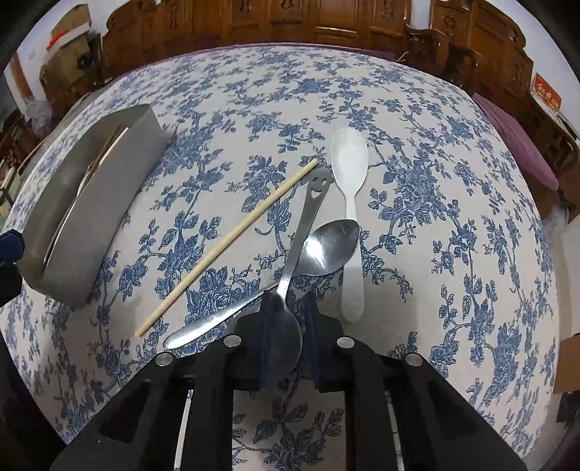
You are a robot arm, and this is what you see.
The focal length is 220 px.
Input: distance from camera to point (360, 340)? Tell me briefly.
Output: Estimated at 119 millimetres.
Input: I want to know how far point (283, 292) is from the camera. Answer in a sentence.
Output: That's 133 millimetres.
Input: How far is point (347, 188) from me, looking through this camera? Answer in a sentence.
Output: That's 164 millimetres.
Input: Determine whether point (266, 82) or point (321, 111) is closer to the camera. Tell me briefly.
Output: Going with point (321, 111).
